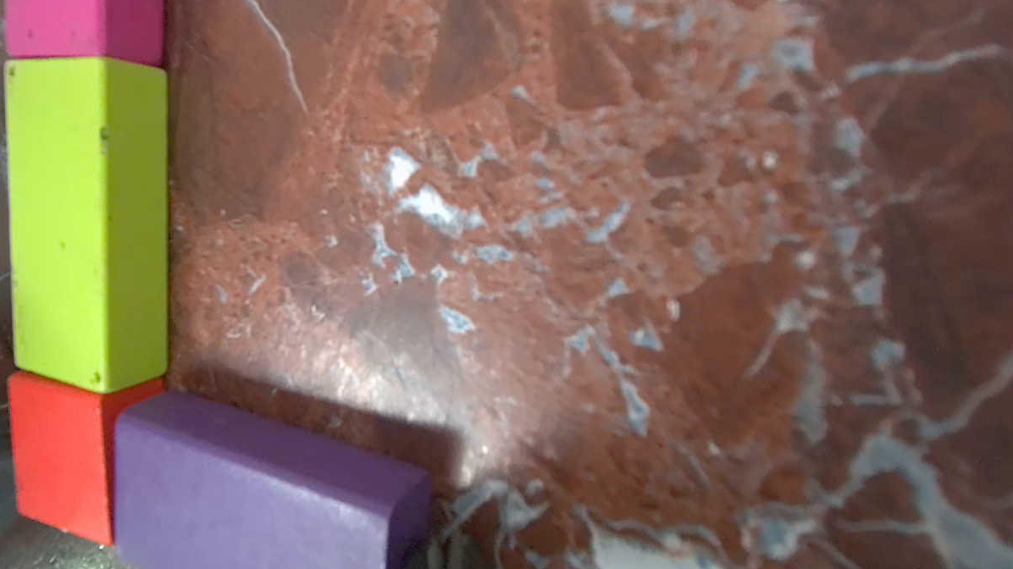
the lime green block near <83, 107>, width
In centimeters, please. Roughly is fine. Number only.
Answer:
3
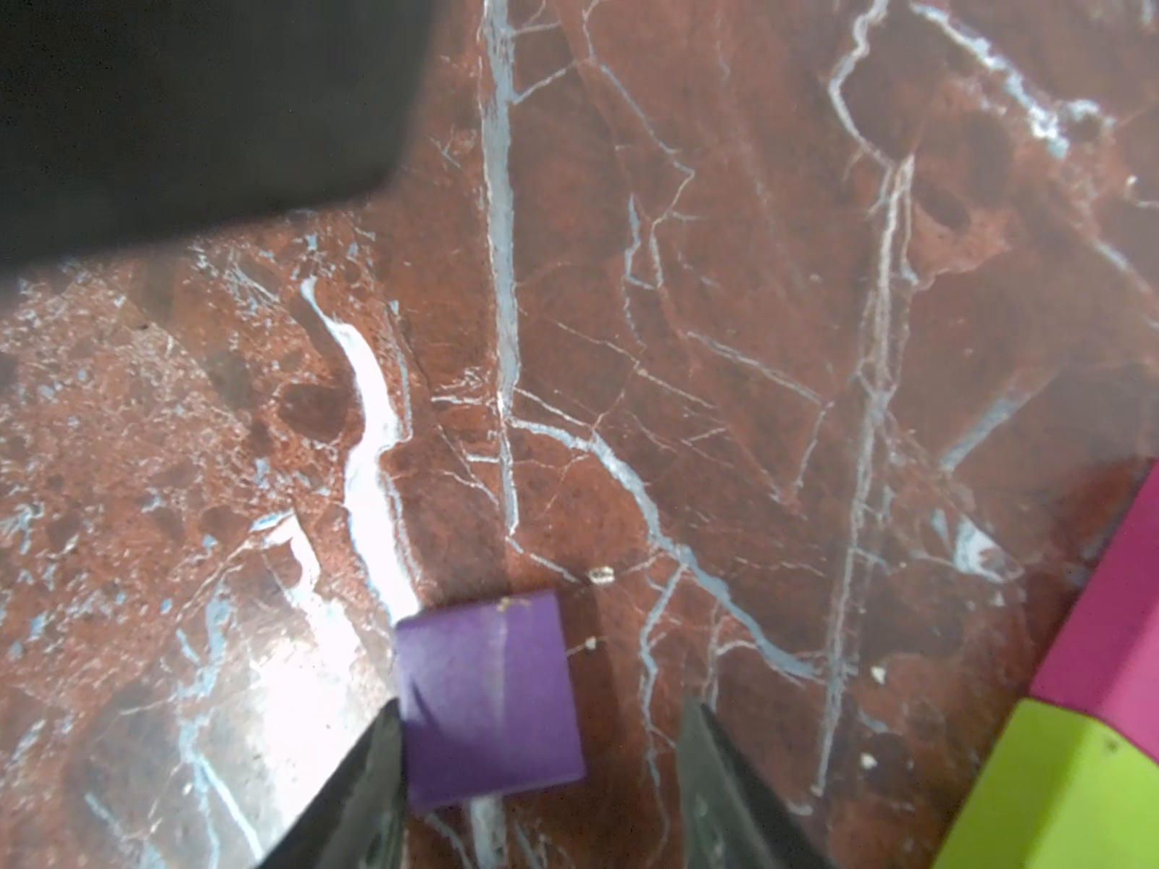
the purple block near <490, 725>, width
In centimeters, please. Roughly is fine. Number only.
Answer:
3
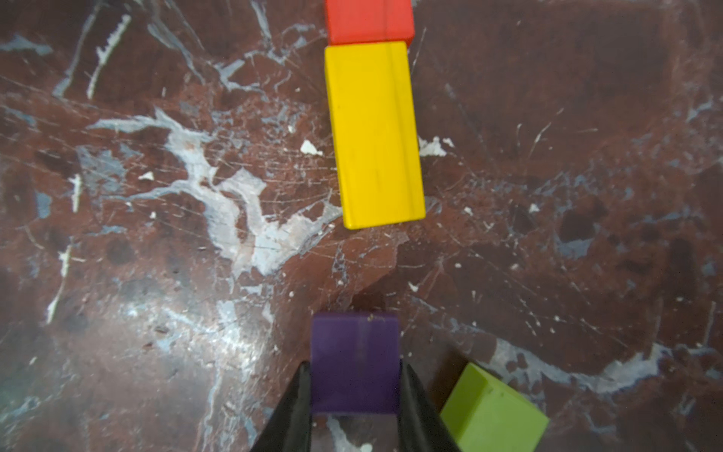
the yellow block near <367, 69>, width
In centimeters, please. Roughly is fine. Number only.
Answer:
3
